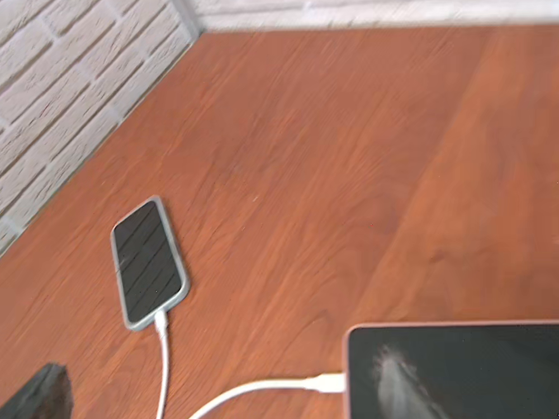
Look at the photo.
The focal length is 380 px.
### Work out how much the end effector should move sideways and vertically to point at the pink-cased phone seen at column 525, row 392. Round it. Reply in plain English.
7 inches to the right and 5 inches down to line up with the pink-cased phone seen at column 525, row 392.

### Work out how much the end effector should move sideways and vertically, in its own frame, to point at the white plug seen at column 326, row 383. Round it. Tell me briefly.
Go 3 inches to the right and 6 inches down.

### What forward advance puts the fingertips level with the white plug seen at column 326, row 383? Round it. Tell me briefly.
Close to 5 inches.

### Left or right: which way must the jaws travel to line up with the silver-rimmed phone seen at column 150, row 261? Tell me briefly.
Easy: left.

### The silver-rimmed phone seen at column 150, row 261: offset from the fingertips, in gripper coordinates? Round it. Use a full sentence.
It's 4 inches to the left, 7 inches down and 11 inches forward.

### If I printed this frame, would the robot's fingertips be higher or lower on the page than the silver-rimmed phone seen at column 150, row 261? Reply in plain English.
The robot's fingertips are lower in the frame.

